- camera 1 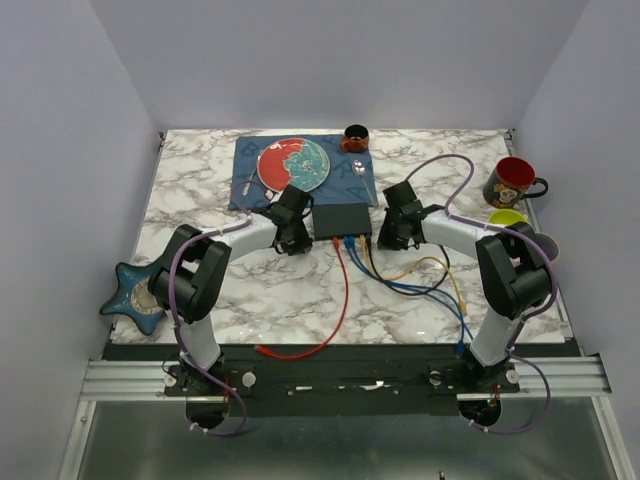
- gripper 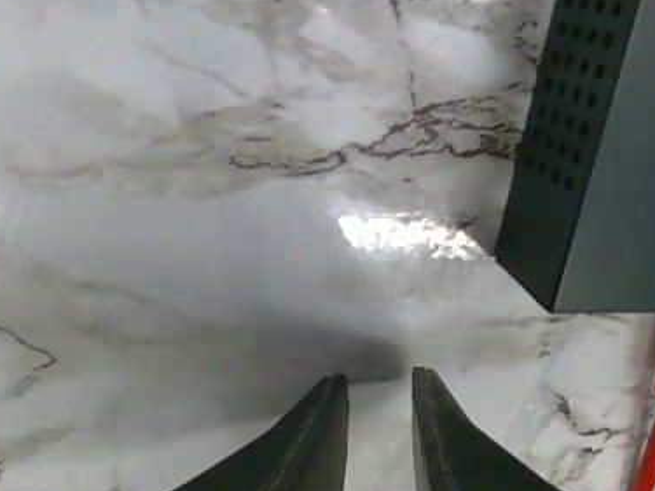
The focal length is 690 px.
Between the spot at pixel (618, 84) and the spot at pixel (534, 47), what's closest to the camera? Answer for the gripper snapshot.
It's the spot at pixel (618, 84).
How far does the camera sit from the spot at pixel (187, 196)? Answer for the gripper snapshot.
12.7 cm or so.
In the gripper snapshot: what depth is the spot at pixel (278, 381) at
14.7 cm.
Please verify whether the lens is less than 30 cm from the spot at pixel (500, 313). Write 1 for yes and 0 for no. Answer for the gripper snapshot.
1
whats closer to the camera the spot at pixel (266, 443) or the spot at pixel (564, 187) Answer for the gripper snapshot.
The spot at pixel (266, 443).
